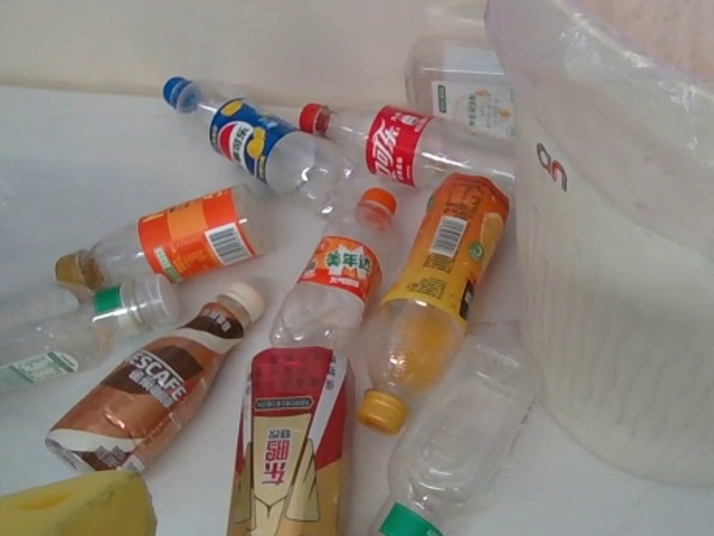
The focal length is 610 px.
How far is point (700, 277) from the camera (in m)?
0.204
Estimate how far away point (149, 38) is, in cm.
59.2
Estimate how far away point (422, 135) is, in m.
0.504
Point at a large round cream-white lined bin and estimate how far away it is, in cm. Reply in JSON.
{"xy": [668, 379], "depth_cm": 27.3}
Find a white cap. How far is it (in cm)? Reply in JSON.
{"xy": [244, 294], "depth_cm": 45.8}
